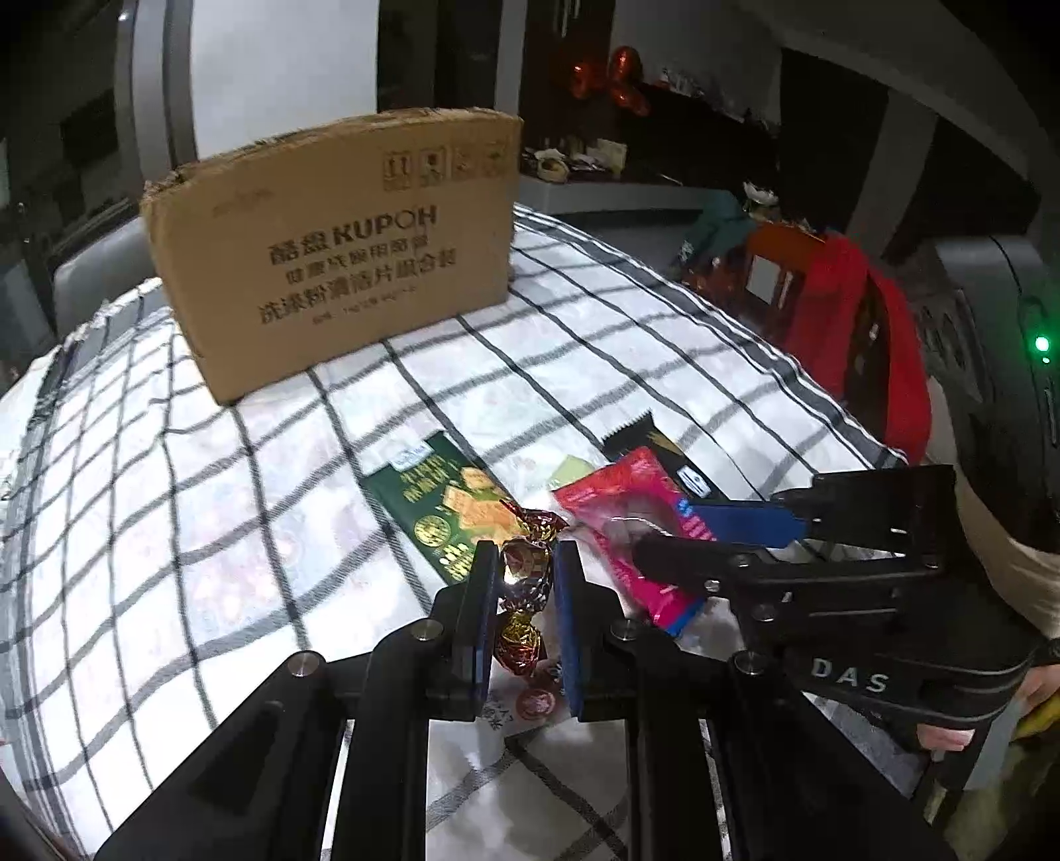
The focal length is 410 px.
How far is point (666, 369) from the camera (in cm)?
27.2
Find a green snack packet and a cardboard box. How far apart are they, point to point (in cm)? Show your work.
Green snack packet: at (443, 501), depth ≈ 17.8 cm
Cardboard box: at (299, 249), depth ≈ 18.2 cm
Gap in the image plane ≈ 16.2 cm
Depth gap = 18.2 - 17.8 = 0.4 cm
Total distance = sqrt(gap in the image plane^2 + depth gap^2) = sqrt(16.2^2 + 0.4^2) = 16.2 cm
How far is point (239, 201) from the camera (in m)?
0.14
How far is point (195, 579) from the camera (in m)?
0.15
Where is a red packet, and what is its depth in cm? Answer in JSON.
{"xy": [627, 501], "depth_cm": 16.3}
